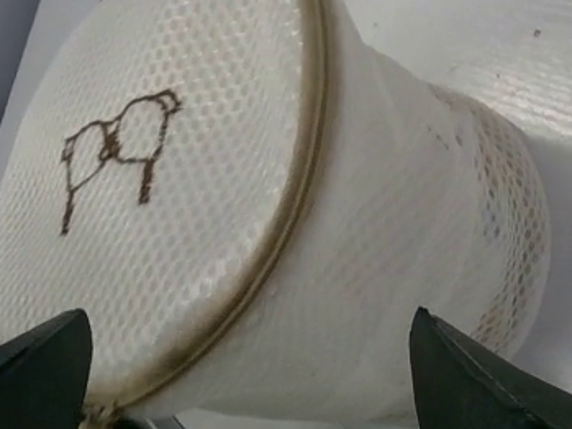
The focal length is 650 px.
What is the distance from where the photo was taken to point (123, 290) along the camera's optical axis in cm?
17.0

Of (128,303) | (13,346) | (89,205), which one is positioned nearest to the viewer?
(13,346)

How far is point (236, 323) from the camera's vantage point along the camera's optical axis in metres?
0.148

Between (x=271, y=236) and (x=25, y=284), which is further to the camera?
(x=25, y=284)

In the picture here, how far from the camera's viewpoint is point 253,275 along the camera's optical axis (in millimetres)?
144

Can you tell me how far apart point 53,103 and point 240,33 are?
89mm

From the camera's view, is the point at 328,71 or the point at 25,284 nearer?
the point at 328,71

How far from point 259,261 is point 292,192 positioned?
0.055 feet

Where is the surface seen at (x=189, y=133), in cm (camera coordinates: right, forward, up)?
(-2.5, 16.8, 2.1)

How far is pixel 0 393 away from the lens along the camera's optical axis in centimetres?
9.9

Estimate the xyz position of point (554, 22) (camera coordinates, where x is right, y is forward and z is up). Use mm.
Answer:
(112, 275, 80)

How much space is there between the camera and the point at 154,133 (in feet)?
0.579

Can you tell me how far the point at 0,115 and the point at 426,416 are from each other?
2.166 feet

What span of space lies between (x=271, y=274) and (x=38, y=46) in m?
0.551

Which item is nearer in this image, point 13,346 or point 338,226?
point 13,346

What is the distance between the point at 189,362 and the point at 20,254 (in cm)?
9.4

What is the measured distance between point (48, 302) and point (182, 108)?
2.94 inches

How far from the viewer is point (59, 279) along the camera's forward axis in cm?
19.3

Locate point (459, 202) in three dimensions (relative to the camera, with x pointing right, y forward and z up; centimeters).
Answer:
(5.1, 19.3, 0.3)

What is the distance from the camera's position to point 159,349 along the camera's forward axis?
15.5cm

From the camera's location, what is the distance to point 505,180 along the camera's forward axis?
0.226 metres

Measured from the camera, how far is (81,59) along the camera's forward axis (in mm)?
216

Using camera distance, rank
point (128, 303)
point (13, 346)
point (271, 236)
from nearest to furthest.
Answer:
point (13, 346) < point (271, 236) < point (128, 303)
